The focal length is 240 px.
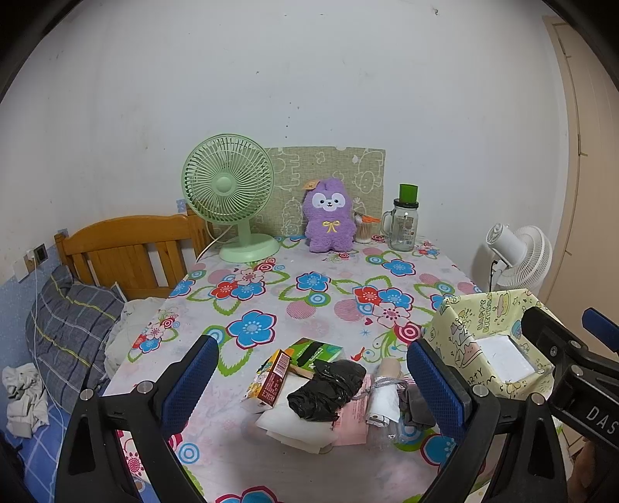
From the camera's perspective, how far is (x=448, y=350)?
240mm

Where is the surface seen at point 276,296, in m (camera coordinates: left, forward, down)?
(0.070, 0.463, 0.051)

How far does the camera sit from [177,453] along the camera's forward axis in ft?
0.580

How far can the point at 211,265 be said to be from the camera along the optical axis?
1.940ft

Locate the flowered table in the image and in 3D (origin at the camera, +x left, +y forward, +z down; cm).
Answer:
(270, 306), at (7.7, 43.7, 6.7)

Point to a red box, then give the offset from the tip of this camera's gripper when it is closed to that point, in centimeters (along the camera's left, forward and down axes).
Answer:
(274, 381), offset (4.1, 10.7, 8.6)

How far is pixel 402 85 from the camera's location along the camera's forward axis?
540 mm

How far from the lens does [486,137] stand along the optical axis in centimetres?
59.6

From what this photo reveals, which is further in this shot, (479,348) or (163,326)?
(163,326)

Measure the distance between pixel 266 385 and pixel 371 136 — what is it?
2.300 feet

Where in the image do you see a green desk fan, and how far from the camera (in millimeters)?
(231, 201), 492 millimeters

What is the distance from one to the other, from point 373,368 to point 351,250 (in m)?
0.395

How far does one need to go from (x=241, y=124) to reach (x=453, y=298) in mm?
699

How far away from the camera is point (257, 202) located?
52.1 centimetres

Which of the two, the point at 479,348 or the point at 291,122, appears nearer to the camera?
the point at 479,348

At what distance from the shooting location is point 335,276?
1.730ft

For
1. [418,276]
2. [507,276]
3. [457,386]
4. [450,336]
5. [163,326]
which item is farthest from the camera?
[507,276]

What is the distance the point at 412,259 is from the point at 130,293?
1081mm

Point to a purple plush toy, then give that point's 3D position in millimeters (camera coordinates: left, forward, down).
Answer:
[329, 221], at (-46, 622, -131)

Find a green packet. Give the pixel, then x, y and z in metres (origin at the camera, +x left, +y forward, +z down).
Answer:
[315, 352], at (-0.005, 0.287, 0.103)

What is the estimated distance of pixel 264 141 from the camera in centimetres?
62.8

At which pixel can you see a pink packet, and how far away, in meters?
(354, 416), 0.220 meters

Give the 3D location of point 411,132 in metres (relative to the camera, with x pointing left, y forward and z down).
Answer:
(-0.313, 0.616, -0.437)
